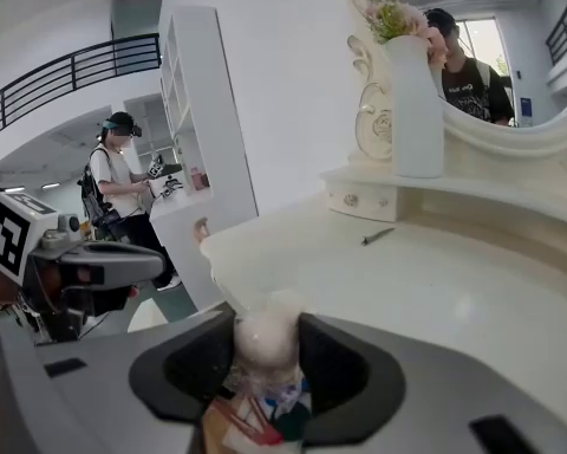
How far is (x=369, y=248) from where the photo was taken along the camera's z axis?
27.1 cm

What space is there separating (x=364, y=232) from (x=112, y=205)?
142.2cm

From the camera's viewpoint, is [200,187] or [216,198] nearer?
[216,198]

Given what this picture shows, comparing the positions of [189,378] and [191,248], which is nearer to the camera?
[189,378]

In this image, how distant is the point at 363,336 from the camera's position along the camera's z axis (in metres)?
0.067

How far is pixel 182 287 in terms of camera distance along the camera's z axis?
1.393m

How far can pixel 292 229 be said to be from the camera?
1.252 feet

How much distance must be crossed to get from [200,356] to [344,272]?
0.209 metres

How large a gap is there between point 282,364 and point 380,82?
1.638 feet

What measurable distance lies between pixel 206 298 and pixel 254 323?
114.7 centimetres

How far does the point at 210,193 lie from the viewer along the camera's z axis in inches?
41.51

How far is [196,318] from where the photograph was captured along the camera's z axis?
0.084m

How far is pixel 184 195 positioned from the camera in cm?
117.0

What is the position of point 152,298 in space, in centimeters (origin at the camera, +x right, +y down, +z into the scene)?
(-114.5, 63.5, 128.4)

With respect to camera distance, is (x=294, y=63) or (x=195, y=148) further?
(x=195, y=148)

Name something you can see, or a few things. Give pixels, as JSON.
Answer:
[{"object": "person", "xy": [123, 193]}]

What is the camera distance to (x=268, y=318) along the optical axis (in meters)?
0.096

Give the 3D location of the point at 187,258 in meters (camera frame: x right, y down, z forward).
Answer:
(-0.544, 0.178, 0.922)
